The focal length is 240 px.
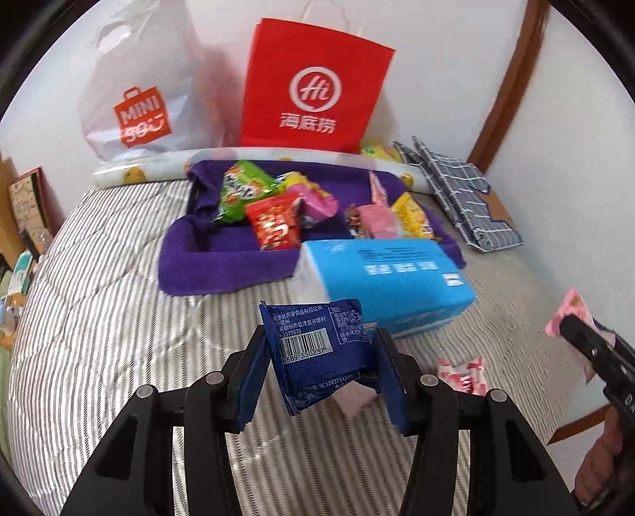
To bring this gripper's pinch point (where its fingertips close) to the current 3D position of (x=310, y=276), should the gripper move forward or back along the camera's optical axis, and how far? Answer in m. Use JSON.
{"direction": "forward", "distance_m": 0.059}

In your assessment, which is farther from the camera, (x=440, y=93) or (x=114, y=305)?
(x=440, y=93)

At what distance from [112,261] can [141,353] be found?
0.125 m

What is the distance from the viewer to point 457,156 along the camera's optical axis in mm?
630

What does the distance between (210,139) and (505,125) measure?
0.794 metres

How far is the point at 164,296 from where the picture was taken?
19.1cm

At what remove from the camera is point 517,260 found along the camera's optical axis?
43.3 cm

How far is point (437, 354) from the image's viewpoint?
0.707ft

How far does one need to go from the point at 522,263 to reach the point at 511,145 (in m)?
0.383

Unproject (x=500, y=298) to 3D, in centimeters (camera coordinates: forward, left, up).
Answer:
(31.3, -28.4, -4.5)

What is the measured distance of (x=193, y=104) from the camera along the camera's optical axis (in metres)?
0.265

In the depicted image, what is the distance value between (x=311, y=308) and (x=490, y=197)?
63.0 cm

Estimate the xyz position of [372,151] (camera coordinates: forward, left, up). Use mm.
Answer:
(471, -108, 252)

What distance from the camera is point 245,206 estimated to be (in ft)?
0.771

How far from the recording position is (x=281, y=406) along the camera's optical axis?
0.156 metres

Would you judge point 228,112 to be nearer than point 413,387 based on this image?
No

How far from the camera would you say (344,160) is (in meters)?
0.392

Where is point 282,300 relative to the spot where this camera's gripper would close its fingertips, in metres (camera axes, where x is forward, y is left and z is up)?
(0.092, 0.036, 0.007)

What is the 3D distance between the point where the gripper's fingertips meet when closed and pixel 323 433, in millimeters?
84

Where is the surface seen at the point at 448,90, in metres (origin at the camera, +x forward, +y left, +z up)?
(0.448, -0.332, 0.473)

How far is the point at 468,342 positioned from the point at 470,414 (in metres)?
0.213

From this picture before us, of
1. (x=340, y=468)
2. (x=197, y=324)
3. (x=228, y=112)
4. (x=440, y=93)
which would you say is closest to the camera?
(x=340, y=468)

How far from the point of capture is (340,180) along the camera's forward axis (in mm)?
396

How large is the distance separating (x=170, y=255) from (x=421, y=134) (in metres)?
0.649

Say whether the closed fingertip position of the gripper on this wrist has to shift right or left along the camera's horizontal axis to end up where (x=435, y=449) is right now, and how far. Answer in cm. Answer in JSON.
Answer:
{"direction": "right", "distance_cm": 3.0}

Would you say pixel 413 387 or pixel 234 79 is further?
pixel 234 79

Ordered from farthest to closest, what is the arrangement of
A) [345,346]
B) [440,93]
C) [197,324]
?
1. [440,93]
2. [197,324]
3. [345,346]
